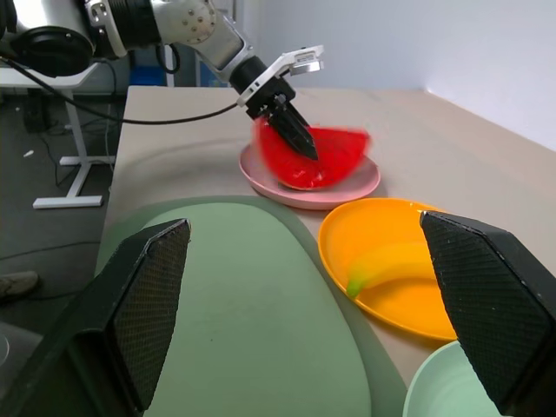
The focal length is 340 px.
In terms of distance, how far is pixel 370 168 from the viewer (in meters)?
0.471

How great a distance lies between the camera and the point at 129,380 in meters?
0.062

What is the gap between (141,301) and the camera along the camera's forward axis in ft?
0.218

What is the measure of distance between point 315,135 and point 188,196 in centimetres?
17.5

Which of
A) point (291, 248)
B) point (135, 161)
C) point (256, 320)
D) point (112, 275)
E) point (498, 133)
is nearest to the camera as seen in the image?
point (112, 275)

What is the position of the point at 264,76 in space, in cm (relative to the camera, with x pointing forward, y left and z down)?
(39.9, 1.1, -15.3)

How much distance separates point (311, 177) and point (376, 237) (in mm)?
117

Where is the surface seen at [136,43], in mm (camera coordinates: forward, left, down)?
(356, 143, -172)

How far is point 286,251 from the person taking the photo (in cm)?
34.6

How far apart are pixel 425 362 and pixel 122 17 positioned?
1.312 feet

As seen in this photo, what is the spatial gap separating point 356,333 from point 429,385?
0.201 feet

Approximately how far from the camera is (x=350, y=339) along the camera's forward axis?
0.267m

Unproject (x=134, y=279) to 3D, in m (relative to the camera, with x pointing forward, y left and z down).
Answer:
(0.065, 0.026, 0.014)

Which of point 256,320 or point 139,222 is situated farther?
point 139,222

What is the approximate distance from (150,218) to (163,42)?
0.627 ft

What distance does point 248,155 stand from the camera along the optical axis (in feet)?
1.628

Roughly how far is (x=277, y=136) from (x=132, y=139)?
0.849ft

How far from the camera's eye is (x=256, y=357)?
25.1cm

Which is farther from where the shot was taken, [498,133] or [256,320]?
[498,133]

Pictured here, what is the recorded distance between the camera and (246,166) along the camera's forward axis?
47.9 centimetres

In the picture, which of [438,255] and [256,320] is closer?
[438,255]

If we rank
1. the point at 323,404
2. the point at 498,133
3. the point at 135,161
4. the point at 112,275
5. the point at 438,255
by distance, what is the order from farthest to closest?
the point at 498,133, the point at 135,161, the point at 323,404, the point at 438,255, the point at 112,275

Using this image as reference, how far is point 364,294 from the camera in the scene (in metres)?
0.302
